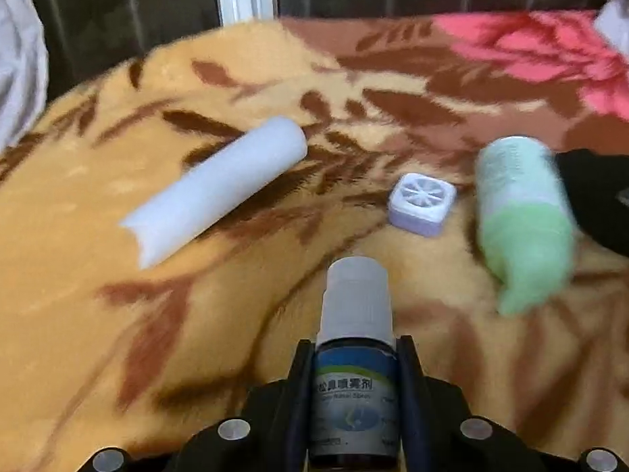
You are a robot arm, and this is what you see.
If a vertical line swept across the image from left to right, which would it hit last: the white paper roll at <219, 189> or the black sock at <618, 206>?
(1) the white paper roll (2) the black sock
(2)
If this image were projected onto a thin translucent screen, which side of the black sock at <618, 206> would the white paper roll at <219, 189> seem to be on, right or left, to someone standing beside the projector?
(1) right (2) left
(2)
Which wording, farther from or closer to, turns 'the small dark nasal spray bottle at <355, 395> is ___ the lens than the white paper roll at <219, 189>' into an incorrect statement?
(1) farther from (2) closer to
(1)
